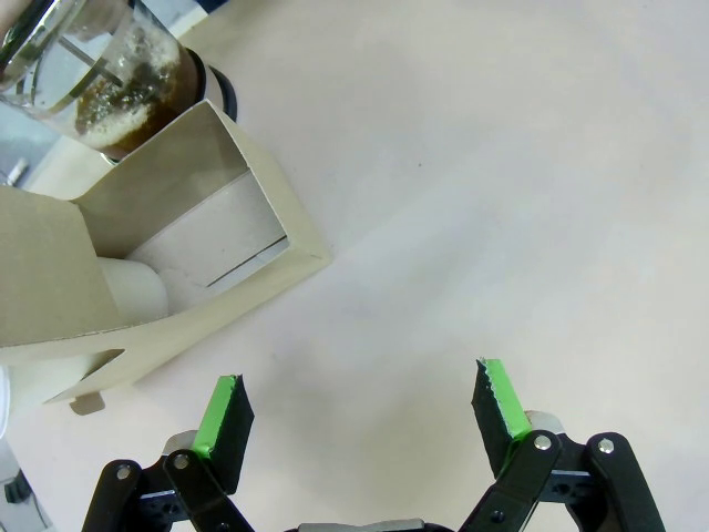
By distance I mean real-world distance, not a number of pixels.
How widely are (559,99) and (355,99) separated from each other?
5.53 inches

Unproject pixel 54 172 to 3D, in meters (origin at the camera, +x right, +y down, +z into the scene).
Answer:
(-0.273, -0.091, 0.286)

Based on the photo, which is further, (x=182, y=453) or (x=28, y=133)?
(x=28, y=133)

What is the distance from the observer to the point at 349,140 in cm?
24.9

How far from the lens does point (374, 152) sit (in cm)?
24.6

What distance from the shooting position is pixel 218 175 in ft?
0.782

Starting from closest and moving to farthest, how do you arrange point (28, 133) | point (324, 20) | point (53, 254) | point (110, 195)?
point (53, 254)
point (110, 195)
point (324, 20)
point (28, 133)

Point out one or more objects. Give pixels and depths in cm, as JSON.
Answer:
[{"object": "carrier", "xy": [167, 278], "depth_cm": 25.9}, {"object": "pitcher", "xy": [122, 67], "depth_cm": 15.7}]

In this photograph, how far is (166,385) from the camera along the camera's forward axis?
25.4cm

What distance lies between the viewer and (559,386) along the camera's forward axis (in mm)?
218

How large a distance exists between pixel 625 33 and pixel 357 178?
0.824ft

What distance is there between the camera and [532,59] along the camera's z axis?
23.5 cm

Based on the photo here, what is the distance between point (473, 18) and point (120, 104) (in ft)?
0.793

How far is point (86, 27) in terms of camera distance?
0.416 ft

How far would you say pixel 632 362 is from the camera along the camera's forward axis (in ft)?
0.693

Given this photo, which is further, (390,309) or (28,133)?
(28,133)

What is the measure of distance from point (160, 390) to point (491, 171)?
0.268 meters

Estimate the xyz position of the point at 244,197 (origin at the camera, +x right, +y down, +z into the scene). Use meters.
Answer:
(-0.072, -0.049, 0.255)
